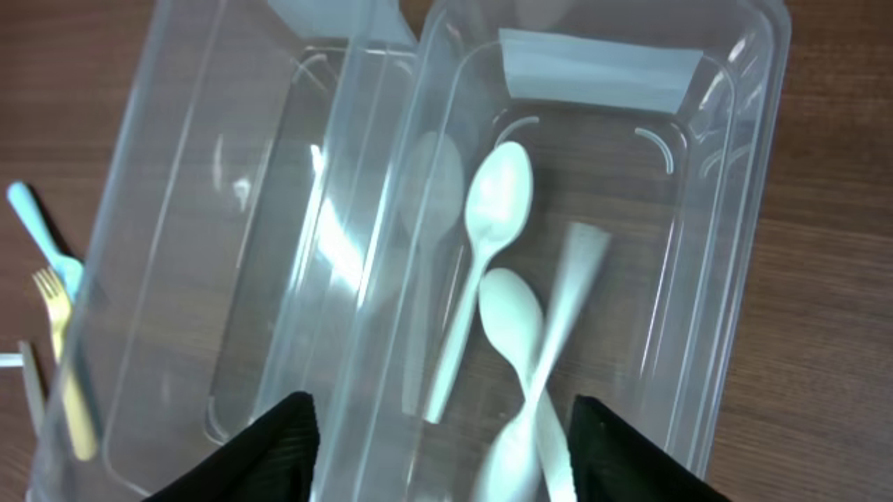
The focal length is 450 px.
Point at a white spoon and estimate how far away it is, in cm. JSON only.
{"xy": [500, 193], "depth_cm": 25.8}
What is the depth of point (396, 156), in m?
0.20
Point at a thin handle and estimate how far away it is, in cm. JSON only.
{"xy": [456, 335], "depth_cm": 26.7}
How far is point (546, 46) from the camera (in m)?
0.21
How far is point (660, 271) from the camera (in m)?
0.24
